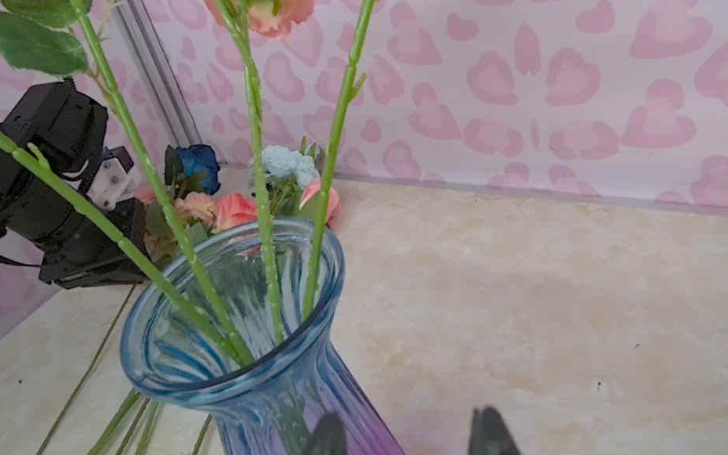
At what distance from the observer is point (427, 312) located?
512 mm

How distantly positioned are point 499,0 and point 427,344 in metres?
0.332

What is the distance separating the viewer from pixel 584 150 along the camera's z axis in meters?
0.570

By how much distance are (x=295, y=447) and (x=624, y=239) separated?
1.300ft

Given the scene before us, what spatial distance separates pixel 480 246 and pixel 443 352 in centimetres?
13.1

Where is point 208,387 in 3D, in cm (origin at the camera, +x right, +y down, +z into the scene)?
(-5.6, 5.3, 20.9)

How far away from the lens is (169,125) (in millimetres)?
891

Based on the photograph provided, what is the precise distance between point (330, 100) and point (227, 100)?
200mm

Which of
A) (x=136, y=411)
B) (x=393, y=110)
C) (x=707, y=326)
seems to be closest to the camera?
(x=707, y=326)

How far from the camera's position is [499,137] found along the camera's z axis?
617 mm

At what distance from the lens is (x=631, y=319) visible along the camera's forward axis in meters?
0.441

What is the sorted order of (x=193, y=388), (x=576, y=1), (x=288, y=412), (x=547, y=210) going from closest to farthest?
(x=193, y=388)
(x=288, y=412)
(x=576, y=1)
(x=547, y=210)

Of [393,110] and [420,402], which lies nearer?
[420,402]

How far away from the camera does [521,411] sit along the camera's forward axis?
0.413 meters

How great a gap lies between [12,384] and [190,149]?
0.305 metres

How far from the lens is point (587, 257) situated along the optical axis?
50.6 centimetres

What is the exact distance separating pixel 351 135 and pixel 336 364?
0.495m

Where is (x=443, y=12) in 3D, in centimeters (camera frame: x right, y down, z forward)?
(9.1, -22.7, 56.1)

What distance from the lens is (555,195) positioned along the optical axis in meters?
0.600

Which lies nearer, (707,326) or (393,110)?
(707,326)

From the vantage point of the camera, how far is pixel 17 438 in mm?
544

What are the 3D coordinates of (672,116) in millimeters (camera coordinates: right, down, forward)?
(313, -105, 500)

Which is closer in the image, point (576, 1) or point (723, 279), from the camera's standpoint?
point (723, 279)
